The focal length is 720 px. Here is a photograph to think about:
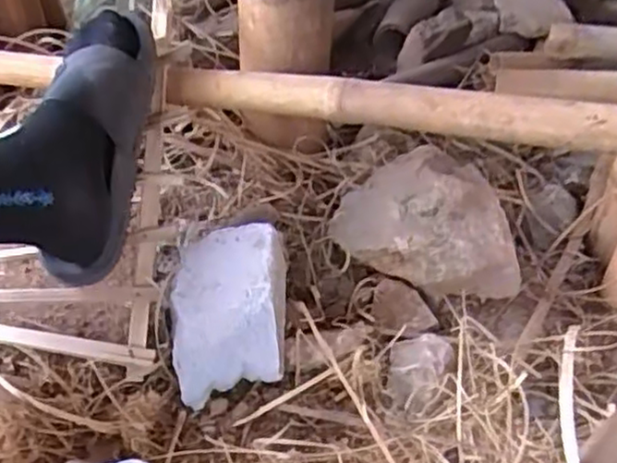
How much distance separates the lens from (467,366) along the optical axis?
666 mm

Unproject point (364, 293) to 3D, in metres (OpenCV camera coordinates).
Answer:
(0.056, 0.065, 0.744)

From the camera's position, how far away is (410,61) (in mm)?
1173

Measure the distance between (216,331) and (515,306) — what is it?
13.61 inches

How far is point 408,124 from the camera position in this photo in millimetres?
695

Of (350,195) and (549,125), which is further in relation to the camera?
(350,195)

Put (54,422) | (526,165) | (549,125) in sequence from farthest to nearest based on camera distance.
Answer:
(526,165)
(549,125)
(54,422)

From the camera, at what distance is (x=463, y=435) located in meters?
0.609

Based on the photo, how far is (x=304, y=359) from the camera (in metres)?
0.668

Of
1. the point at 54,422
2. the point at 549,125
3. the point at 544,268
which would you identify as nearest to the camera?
the point at 54,422

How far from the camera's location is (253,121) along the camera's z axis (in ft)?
2.855

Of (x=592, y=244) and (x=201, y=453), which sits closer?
(x=201, y=453)

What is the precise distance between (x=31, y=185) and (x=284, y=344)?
26.9 cm

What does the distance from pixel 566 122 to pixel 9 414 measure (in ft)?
1.748

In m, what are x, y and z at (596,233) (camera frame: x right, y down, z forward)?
(0.324, 0.005, 0.850)

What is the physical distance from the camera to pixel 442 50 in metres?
1.155

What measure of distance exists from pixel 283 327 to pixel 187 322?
9.9 centimetres

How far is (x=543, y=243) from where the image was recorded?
85.1 cm

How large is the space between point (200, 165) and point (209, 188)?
29 millimetres

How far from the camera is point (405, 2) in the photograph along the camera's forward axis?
4.375 ft

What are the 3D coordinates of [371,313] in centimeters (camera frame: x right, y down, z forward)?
(6.3, 8.4, 73.1)

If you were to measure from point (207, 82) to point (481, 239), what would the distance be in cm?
31.8

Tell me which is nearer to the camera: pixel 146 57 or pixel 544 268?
pixel 146 57
